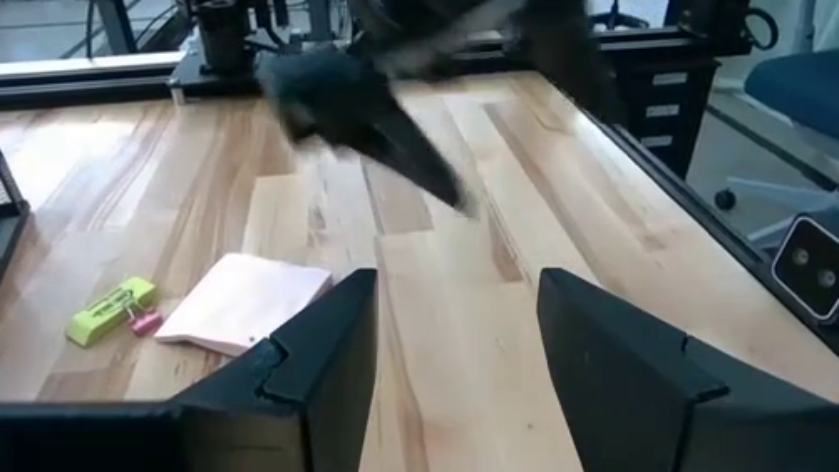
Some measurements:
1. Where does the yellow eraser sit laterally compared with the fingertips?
0.190 m to the left
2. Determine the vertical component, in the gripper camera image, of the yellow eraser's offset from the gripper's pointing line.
0.111 m down
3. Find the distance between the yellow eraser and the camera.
0.304 m
